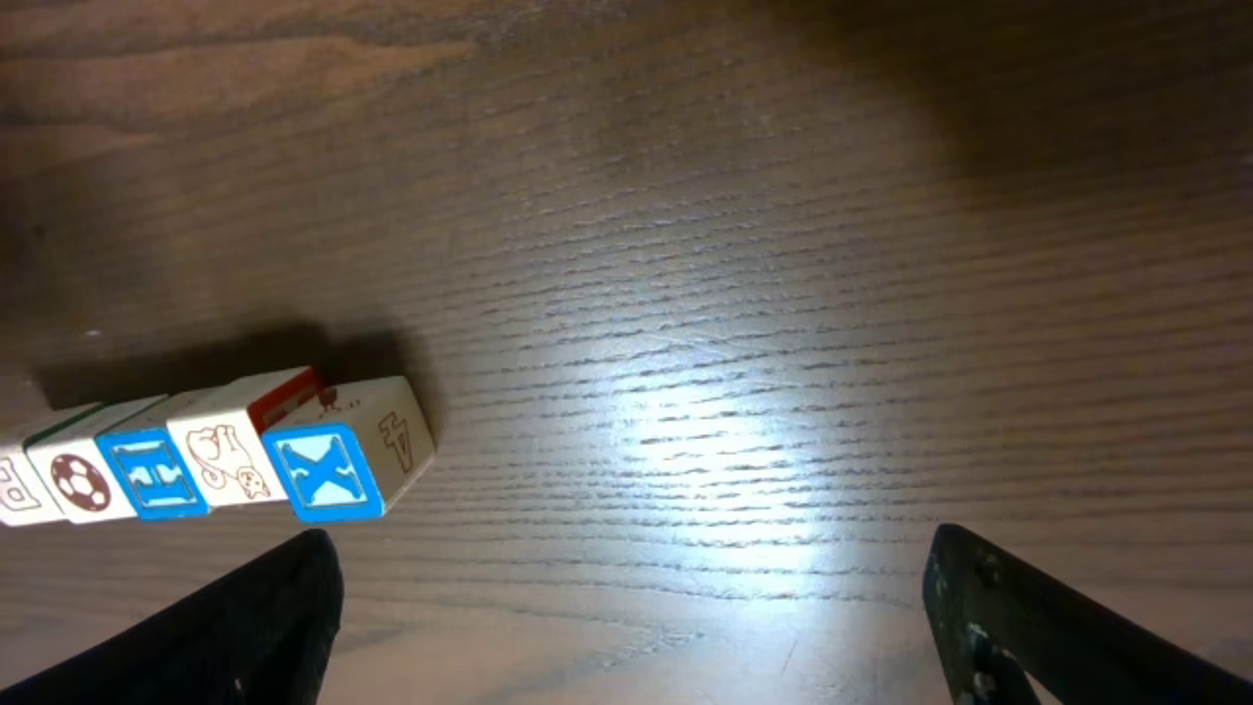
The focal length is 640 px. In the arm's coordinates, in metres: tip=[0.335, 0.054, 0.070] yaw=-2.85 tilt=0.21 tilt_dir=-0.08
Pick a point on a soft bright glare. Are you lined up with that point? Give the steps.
Soft bright glare: pixel (725, 423)
Where the gripper would land: (682, 377)
Error right in the image ~ 0.012 m
Error up in the image ~ -0.013 m
Image right, in the arm's axes = (cos(yaw), sin(yaw)) = (cos(-2.85), sin(-2.85)) = (-0.958, -0.287)
Image up, in the arm's axes = (-sin(yaw), cos(yaw)) = (0.287, -0.958)
Move = error right * image right + error up * image up = 0.012 * (-0.958, -0.287) + (-0.013) * (0.287, -0.958) = (-0.015, 0.009) m
Goal = tip + move = (0.335, 0.054) + (-0.015, 0.009) = (0.320, 0.063) m
Distance to move = sqrt((-0.015)**2 + 0.009**2) = 0.017 m
Lined up (within 0.02 m)? 0.017 < 0.02, so yes
